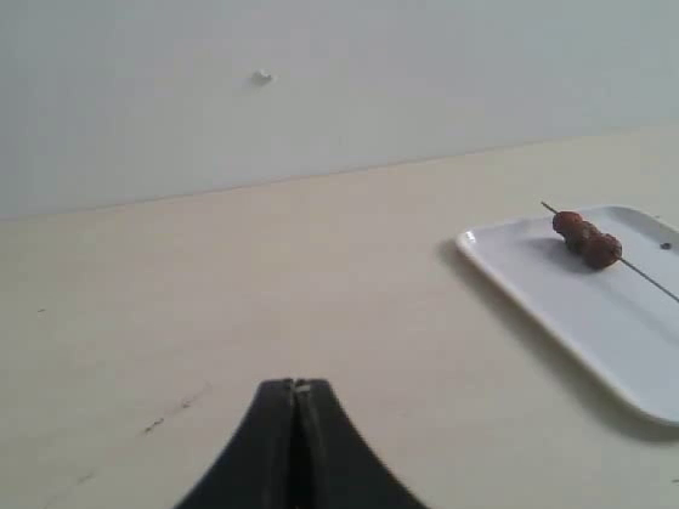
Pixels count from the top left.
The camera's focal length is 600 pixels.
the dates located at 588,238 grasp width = 2.9 centimetres
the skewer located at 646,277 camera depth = 47.1 centimetres
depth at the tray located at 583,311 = 44.4 centimetres
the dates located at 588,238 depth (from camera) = 51.6 centimetres
